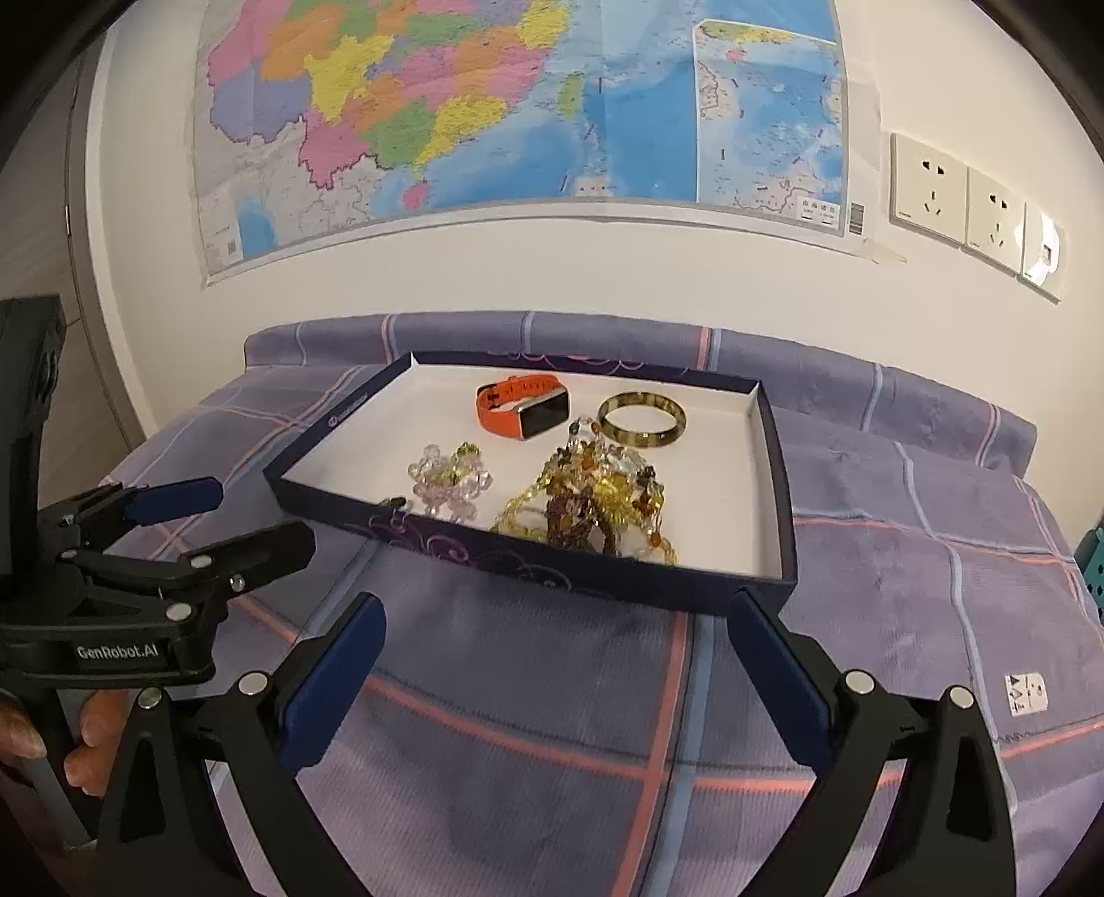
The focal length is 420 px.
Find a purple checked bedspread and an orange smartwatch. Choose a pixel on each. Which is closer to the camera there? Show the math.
Purple checked bedspread: at (511, 736), depth ~ 13.4 cm
Orange smartwatch: at (542, 406), depth ~ 27.6 cm
Compare the depths: 13.4 < 27.6
Answer: purple checked bedspread
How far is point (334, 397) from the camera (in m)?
0.359
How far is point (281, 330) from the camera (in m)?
0.482
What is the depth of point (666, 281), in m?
0.335
